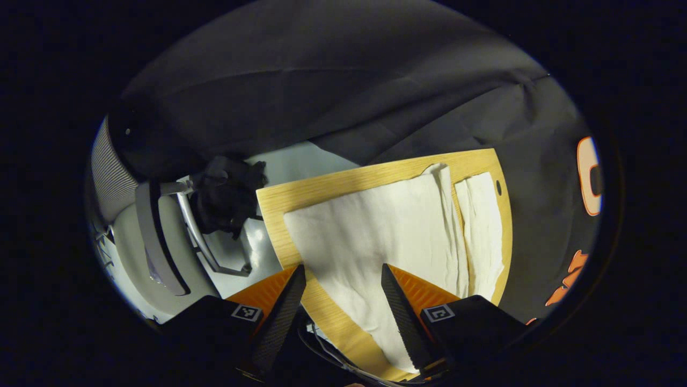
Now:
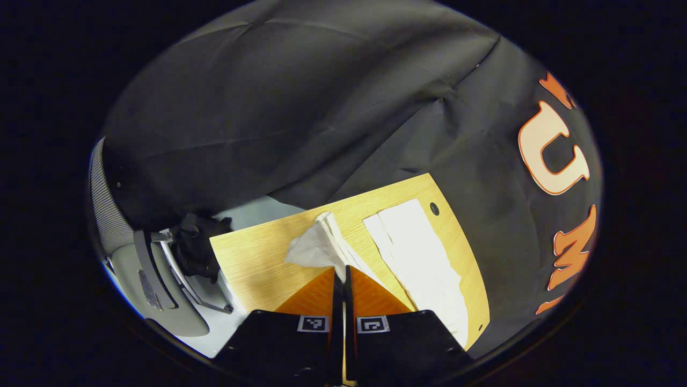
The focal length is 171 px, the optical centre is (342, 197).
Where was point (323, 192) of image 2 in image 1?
[375, 145]
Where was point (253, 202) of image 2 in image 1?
[294, 147]
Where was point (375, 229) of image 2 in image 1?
[463, 198]
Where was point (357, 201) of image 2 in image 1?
[450, 160]
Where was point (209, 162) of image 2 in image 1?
[253, 93]
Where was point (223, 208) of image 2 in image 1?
[257, 151]
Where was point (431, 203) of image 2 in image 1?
[497, 181]
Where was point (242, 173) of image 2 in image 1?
[292, 111]
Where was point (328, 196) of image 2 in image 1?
[379, 151]
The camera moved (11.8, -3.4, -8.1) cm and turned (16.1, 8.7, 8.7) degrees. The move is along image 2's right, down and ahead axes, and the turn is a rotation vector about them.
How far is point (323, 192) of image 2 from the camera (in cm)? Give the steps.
In image 1: (375, 145)
Lens distortion: too large to triangulate
Estimated depth ≈ 91.6 cm
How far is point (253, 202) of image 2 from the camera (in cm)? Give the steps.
In image 1: (294, 147)
Lens distortion: too large to triangulate
Estimated depth ≈ 95.3 cm
